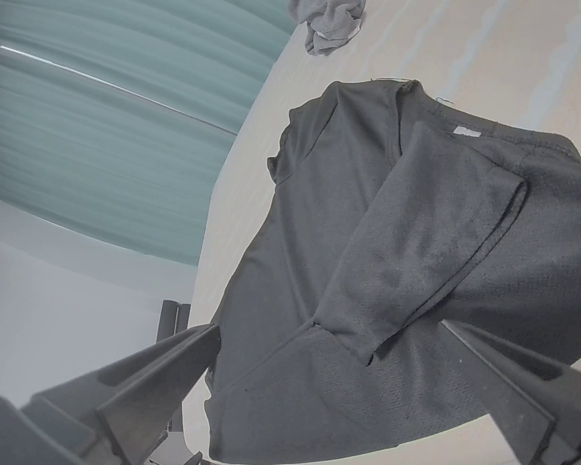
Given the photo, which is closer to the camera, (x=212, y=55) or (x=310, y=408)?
(x=310, y=408)

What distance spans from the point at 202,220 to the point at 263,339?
7.169 feet

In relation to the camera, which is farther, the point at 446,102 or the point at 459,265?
the point at 446,102

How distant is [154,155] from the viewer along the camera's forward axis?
5.740ft

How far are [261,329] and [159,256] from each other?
2.720 m

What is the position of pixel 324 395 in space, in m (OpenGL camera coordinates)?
(0.022, -0.124, -0.163)

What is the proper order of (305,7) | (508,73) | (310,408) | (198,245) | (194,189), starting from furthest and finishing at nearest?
(198,245) > (194,189) > (305,7) > (310,408) > (508,73)

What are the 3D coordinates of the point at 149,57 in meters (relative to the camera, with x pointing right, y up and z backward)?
(-0.964, 1.101, -1.216)

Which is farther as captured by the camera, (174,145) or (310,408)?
(174,145)

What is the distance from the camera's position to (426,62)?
0.518 feet

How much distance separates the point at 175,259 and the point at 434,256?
9.619ft

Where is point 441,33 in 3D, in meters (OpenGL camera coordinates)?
(0.132, 0.178, -0.144)

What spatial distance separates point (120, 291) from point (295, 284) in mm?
2508

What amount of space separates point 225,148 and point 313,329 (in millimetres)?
1806

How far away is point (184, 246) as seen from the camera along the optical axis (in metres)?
2.540

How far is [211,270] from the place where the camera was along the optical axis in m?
0.758

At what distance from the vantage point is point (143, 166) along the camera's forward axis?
1.807m

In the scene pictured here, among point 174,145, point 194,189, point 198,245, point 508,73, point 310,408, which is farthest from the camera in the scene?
point 198,245

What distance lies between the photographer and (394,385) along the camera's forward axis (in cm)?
11.4

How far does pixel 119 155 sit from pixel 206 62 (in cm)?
104.9

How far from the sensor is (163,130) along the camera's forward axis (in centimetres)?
161.3

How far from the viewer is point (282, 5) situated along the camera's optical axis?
1088 millimetres

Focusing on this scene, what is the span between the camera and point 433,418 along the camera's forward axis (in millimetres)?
89
